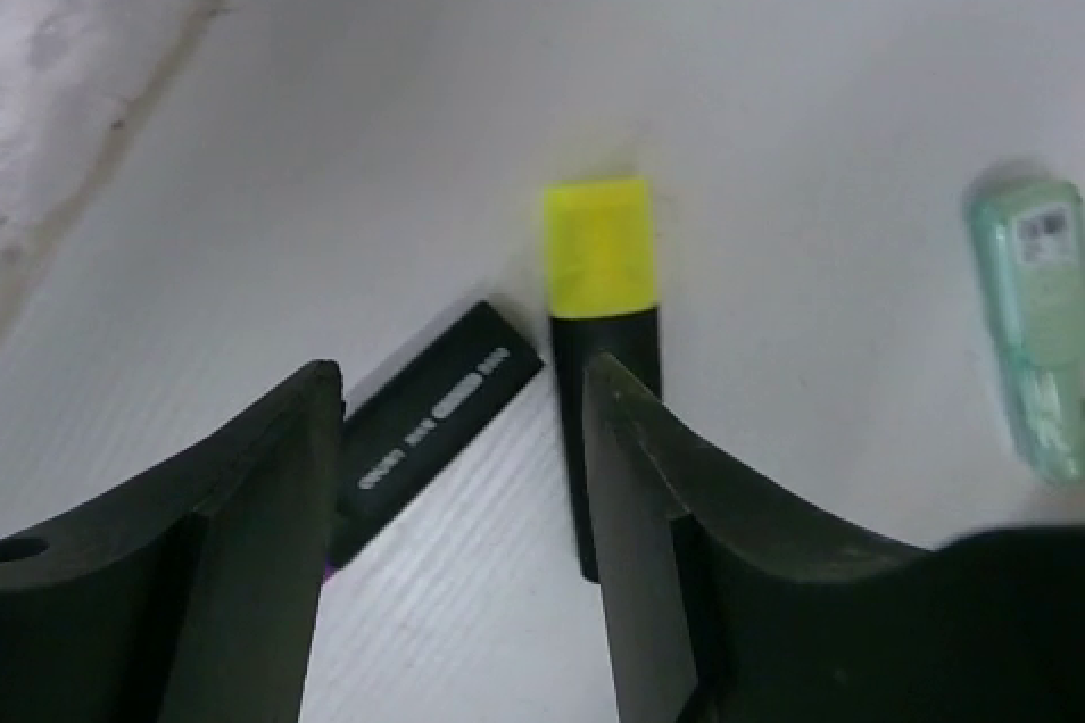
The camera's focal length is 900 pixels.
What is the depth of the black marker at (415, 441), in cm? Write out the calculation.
Physical span ≈ 2.6 cm
Edge pixels: (368, 394), (442, 468)
Apparent span = √((442 − 368)² + (468 − 394)²) = 105 px
Depth = focal length × physical span / apparent span = 900 × 2.6 / 105 = 22.3 cm
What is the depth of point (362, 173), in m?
0.220
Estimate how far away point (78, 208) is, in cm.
21.4
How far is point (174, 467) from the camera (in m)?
0.098
